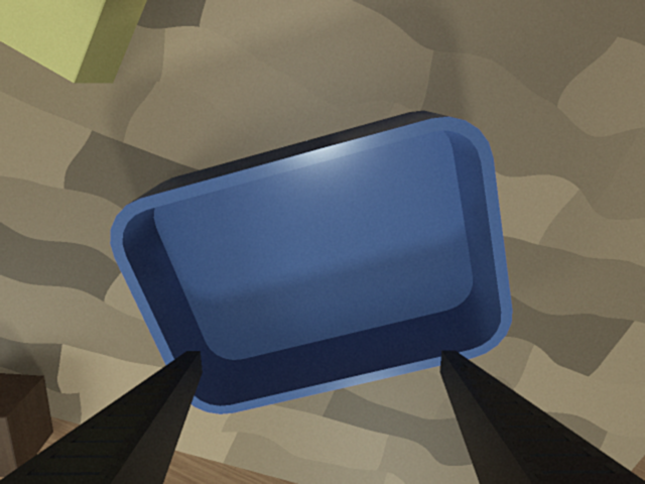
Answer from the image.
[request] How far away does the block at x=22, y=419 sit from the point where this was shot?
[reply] The camera is 226 mm from the block at x=22, y=419.
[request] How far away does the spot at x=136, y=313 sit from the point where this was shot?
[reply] The camera is 230 mm from the spot at x=136, y=313.
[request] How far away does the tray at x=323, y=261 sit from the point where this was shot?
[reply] The camera is 218 mm from the tray at x=323, y=261.
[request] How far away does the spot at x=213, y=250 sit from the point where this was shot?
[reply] The camera is 215 mm from the spot at x=213, y=250.
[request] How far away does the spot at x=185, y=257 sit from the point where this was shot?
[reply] The camera is 216 mm from the spot at x=185, y=257.
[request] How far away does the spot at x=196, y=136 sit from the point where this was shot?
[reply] The camera is 198 mm from the spot at x=196, y=136.
